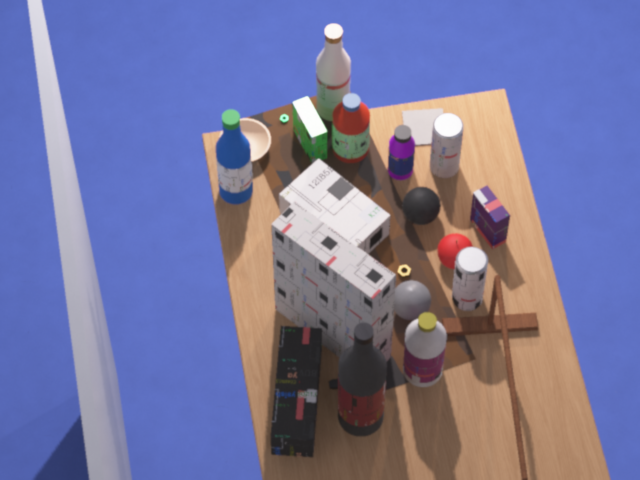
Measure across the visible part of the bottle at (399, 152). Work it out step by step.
True span ≈ 4.5 cm
Endpoints: (388, 152), (414, 152)
Span in the image = 414 - 388 = 26 px
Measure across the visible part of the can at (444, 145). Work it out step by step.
True span ≈ 5.2 cm
Endpoints: (431, 144), (461, 147)
Span in the image = sqrt((461 - 431)^2 + (147 - 144)^2) = 30 px
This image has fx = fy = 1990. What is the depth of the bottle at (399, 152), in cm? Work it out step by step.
Distance = focal length * true span / span in the image = 1990 * 4.5 / 26 = 344.4 cm
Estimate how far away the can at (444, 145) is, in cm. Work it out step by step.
Distance = focal length * true span / span in the image = 1990 * 5.2 / 30 = 344.9 cm
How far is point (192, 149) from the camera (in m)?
4.629
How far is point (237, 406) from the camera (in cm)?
429.7
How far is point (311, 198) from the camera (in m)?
3.417
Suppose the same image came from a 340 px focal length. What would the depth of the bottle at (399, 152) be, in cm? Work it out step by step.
Distance = focal length * true span / span in the image = 340 * 4.5 / 26 = 58.8 cm
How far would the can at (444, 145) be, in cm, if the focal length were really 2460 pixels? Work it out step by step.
Distance = focal length * true span / span in the image = 2460 * 5.2 / 30 = 426.4 cm
